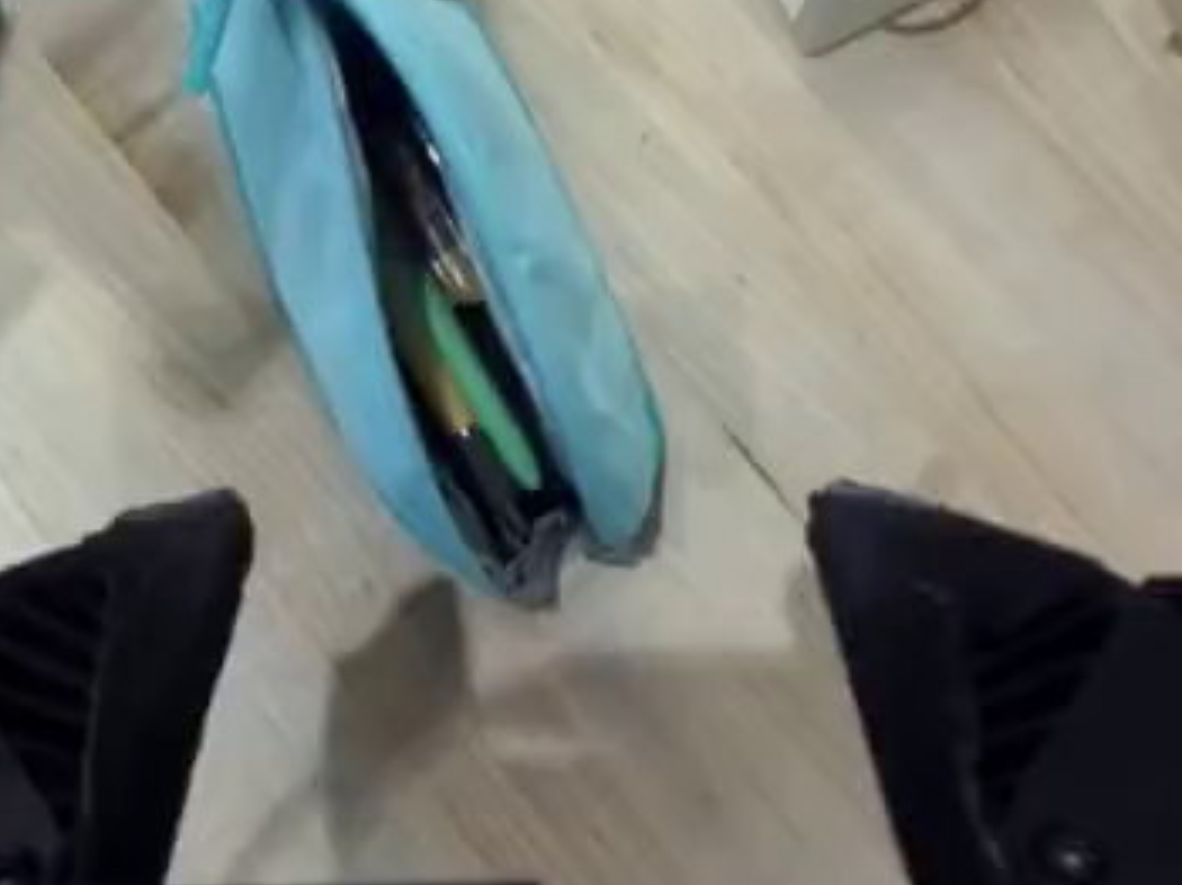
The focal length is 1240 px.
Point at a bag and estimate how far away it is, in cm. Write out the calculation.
Position in the image: (457, 329)
Edge pixels: (270, 274), (541, 144)
Apparent size = √((541 - 270)² + (274 - 144)²) = 301 px
Real size ≈ 7.9 cm
Depth = focal length · real size / apparent size = 1240 · 7.9 / 301 = 32.5 cm
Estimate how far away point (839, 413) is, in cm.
37.2
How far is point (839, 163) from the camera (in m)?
0.385
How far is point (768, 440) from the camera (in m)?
0.371
